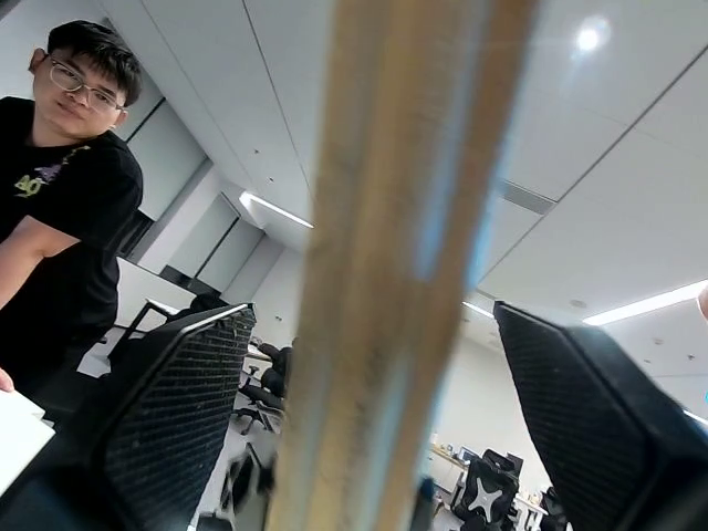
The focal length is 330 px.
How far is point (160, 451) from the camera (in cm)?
5.9
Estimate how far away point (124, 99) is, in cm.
79.1
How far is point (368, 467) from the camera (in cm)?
8.3
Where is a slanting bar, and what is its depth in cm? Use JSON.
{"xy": [424, 71], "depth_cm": 5.6}
